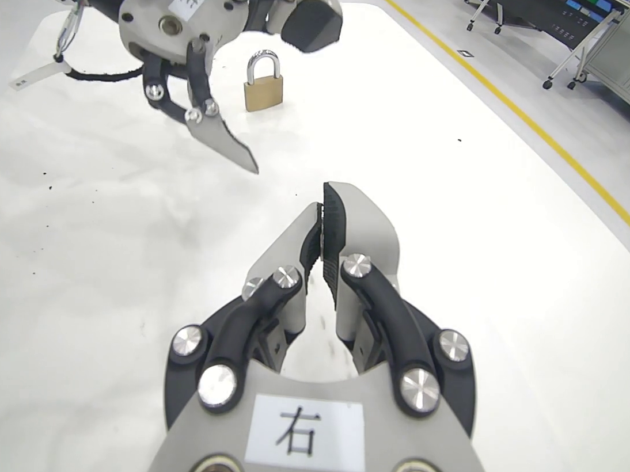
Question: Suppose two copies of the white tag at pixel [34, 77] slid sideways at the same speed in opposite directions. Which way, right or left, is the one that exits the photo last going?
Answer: Right

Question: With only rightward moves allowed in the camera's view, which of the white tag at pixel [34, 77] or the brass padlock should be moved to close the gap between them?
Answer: The white tag

